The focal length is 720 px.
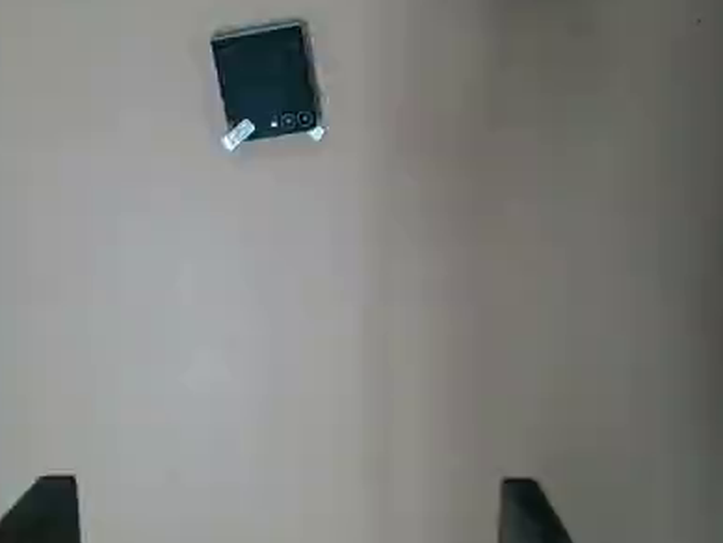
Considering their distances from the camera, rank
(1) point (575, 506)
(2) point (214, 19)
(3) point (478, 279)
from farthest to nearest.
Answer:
1. (1) point (575, 506)
2. (3) point (478, 279)
3. (2) point (214, 19)

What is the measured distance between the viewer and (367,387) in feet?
2.00

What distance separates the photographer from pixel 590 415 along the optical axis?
2.048 ft

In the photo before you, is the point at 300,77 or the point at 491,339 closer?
the point at 300,77

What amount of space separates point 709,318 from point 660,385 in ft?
0.23

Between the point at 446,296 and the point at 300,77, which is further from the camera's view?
the point at 446,296

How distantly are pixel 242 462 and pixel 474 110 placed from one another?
1.150 ft

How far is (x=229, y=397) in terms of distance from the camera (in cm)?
60.6

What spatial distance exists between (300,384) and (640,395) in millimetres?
289

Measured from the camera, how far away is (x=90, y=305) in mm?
587

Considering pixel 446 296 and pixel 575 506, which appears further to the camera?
pixel 575 506

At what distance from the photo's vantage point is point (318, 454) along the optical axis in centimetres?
61.8

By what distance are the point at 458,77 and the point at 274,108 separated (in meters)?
0.15

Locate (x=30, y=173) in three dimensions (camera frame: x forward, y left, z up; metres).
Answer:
(0.565, 0.266, 0.078)

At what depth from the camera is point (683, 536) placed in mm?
651

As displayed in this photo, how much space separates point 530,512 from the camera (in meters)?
0.13

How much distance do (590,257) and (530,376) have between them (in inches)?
4.36

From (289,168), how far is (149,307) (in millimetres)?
163

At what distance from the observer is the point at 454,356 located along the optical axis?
608 millimetres

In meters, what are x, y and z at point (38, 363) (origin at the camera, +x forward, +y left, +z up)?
(0.594, 0.271, -0.077)

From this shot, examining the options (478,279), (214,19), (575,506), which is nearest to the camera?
(214,19)

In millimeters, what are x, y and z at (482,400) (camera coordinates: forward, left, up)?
(617, -101, -109)

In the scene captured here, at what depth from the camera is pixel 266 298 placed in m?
0.59
